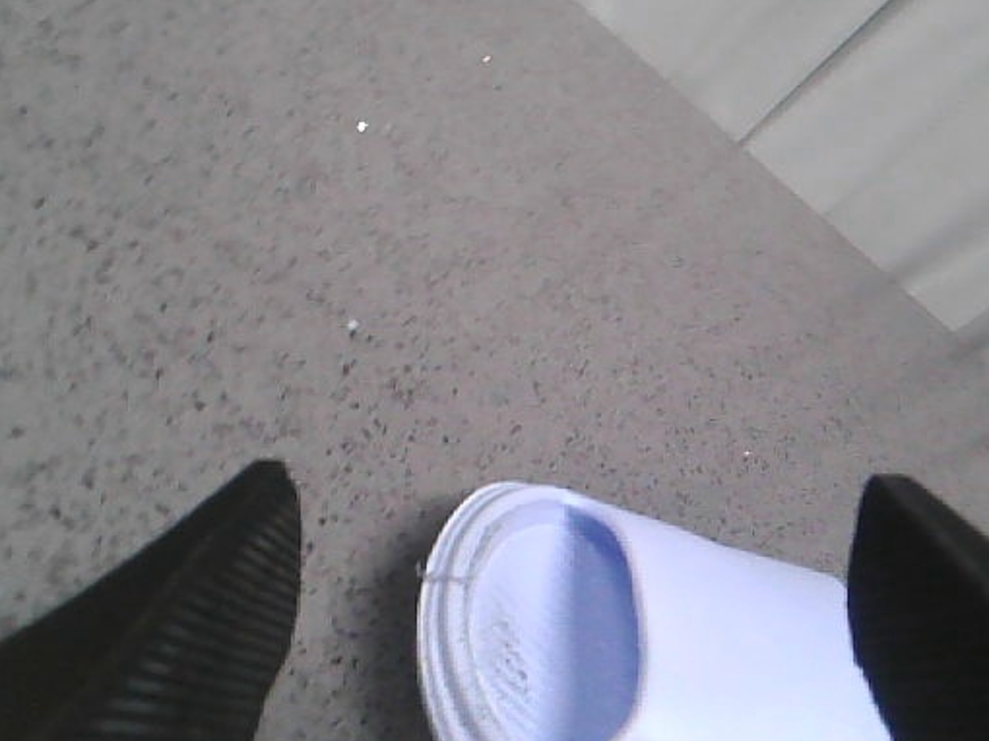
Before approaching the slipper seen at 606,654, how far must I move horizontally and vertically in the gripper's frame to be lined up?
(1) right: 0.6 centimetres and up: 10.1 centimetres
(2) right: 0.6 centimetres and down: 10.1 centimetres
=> (2) right: 0.6 centimetres and down: 10.1 centimetres
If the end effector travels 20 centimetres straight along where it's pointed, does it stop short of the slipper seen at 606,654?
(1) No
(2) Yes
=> (1) No
